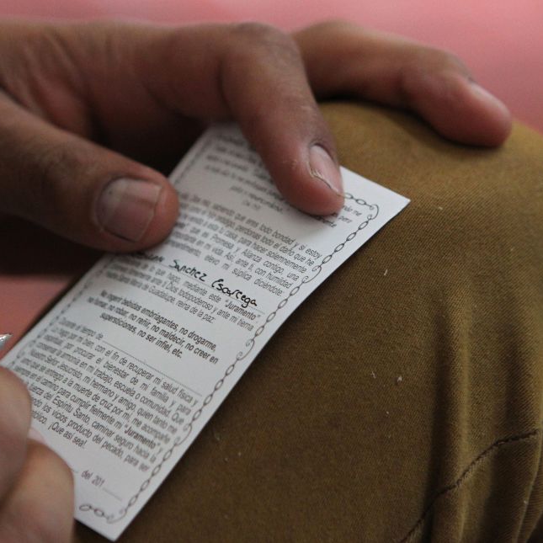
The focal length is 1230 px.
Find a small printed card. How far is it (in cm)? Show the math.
Pixel: (178, 322)
Edge pixels: (61, 456), (344, 171)
Span in the image = √((344 − 61)² + (456 − 171)²) = 402 px
Actual span ≈ 11.3 cm
Depth = focal length × actual span / span in the image = 1230 × 11.3 / 402 = 34.6 cm
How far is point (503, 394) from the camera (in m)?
0.345
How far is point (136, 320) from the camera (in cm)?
34.8
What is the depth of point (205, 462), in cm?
32.6
